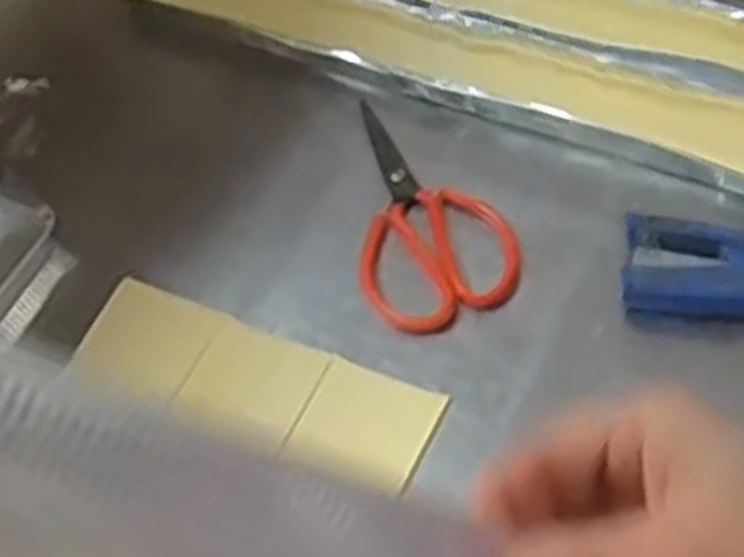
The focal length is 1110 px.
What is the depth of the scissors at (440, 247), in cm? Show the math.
Opposite edges: (362, 100), (502, 304)
True span across the line of sight ≈ 16.7 cm
Apparent span = √((502 − 362)² + (304 − 100)²) = 247 px
Depth = focal length × true span ÷ apparent span = 1110 × 16.7 ÷ 247 = 75.0 cm
